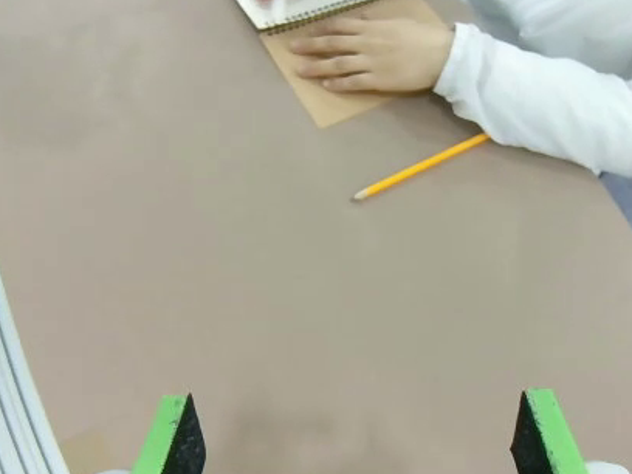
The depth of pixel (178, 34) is 595 millimeters.
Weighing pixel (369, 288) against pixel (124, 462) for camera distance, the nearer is pixel (124, 462).
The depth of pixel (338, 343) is 474 millimeters.
